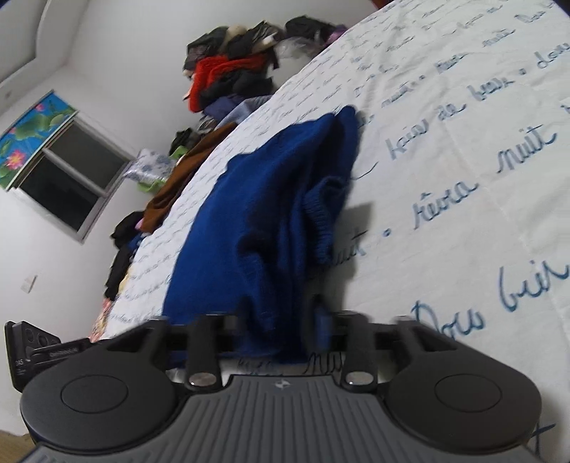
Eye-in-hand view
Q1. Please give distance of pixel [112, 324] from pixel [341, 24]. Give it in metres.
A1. approx. 2.25 m

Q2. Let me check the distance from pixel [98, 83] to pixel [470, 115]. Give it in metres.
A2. approx. 3.42 m

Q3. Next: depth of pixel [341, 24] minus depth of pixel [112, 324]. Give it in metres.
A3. approx. 0.86 m

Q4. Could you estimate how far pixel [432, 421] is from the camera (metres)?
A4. approx. 0.04 m

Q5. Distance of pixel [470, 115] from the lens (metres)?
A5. approx. 0.12 m

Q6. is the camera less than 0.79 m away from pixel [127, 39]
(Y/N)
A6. N

